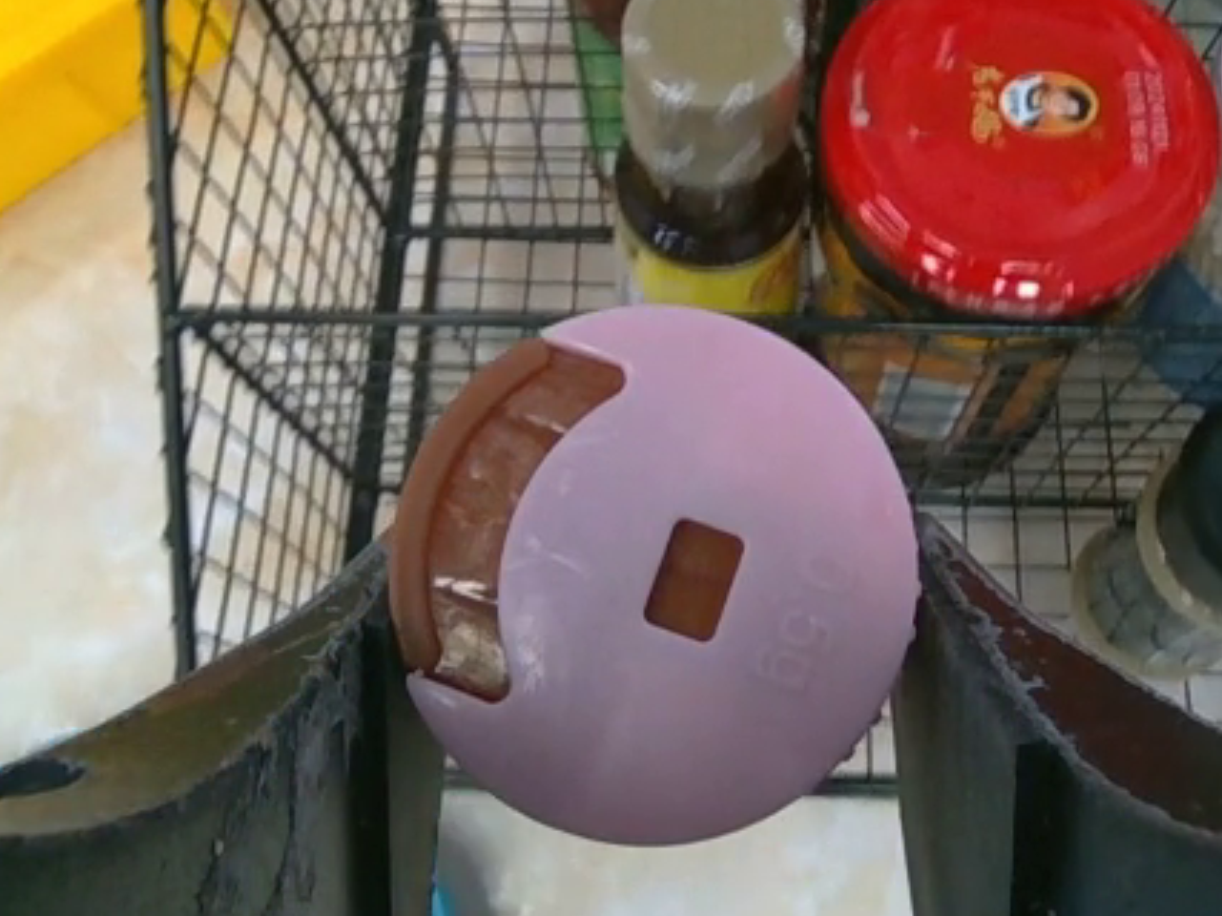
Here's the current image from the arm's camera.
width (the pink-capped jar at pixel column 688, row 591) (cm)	4.6
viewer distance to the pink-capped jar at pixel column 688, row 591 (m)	0.105
